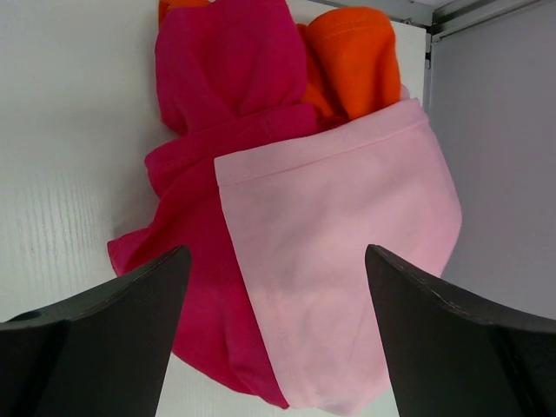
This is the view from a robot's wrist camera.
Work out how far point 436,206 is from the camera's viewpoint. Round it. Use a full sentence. Point 436,206 appears at a camera distance of 9 inches.
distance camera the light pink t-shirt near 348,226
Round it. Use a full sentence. The range from the camera to the light pink t-shirt near 348,226 is 9 inches.
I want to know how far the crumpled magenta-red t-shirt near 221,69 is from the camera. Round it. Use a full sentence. The camera sees the crumpled magenta-red t-shirt near 221,69 at a depth of 8 inches.
